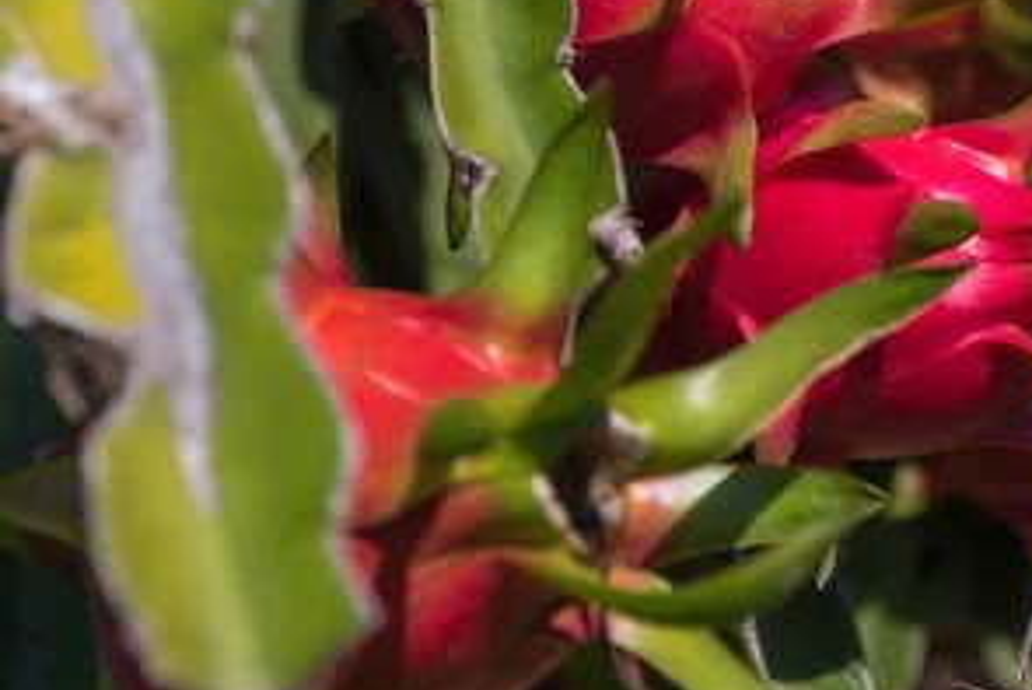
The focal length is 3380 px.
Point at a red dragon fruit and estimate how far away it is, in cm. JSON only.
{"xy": [512, 467], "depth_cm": 54.2}
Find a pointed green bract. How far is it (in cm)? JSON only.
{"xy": [697, 590], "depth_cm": 54.8}
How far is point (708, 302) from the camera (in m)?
0.624
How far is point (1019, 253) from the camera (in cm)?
61.4
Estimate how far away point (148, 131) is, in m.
0.518
